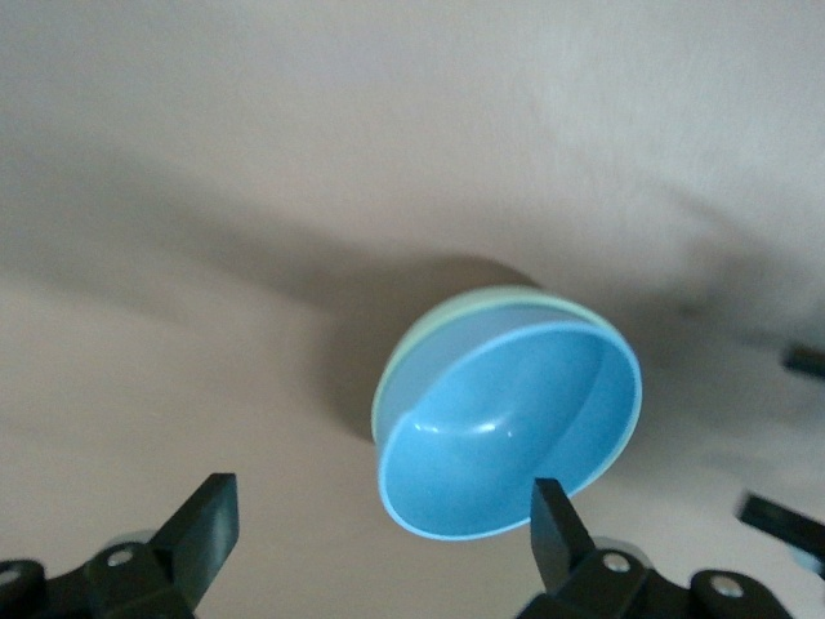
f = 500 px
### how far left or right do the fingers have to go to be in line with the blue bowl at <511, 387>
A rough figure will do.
right 64 mm

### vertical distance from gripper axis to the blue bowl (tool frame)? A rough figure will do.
up 10 mm

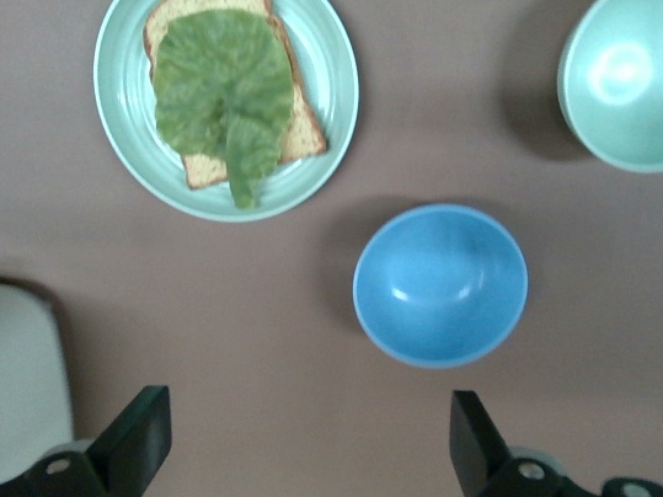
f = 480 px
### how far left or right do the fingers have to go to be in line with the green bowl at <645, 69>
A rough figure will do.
right 241 mm

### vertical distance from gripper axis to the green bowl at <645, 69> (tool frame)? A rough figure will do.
up 170 mm

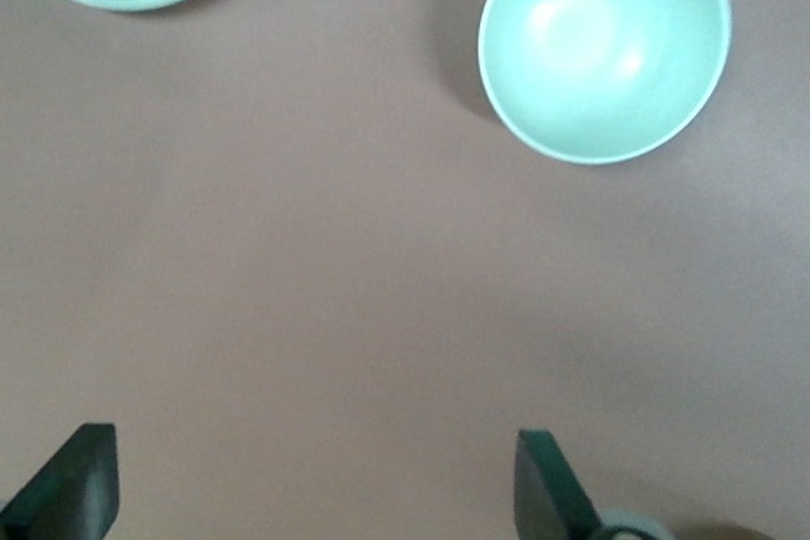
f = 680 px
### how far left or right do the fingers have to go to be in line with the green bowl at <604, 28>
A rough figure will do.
right 159 mm

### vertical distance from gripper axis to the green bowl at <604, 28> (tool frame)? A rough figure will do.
up 150 mm

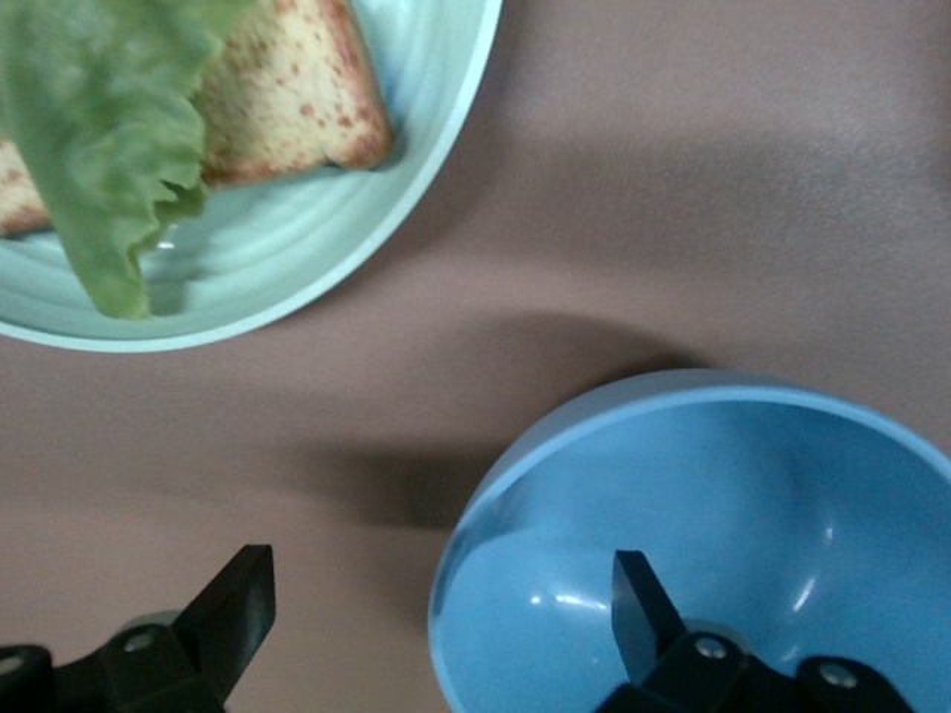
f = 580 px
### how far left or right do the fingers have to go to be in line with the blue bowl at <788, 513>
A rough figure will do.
right 103 mm

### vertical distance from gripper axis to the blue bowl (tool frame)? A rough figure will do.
up 16 mm

